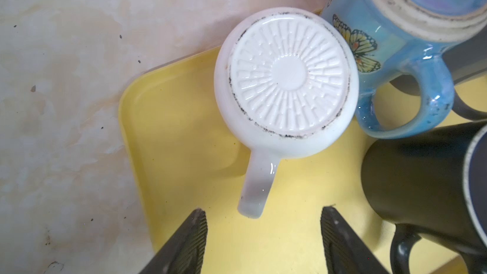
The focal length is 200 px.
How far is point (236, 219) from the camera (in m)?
0.180
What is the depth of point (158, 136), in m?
0.190
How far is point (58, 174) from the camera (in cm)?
18.0
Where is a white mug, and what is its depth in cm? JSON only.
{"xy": [287, 81], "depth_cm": 11.8}
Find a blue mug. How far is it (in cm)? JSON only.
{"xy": [405, 32], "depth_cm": 10.6}
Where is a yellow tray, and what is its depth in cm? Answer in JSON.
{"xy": [175, 130], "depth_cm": 19.2}
